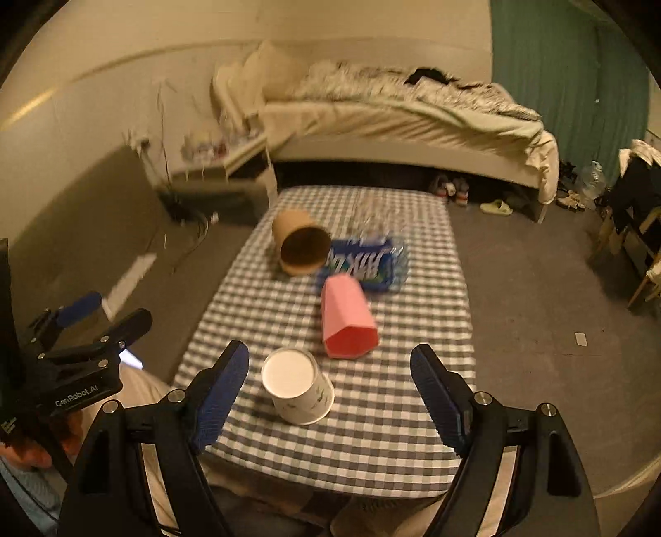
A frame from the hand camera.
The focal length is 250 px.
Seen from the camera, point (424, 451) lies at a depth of 21.3 centimetres.
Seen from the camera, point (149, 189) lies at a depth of 83.5 centimetres.
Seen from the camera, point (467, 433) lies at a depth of 6.0 centimetres.
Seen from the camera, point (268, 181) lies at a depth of 140.2 centimetres.
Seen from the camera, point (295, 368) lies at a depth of 22.4 centimetres.
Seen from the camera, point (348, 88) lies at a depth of 118.6 centimetres.
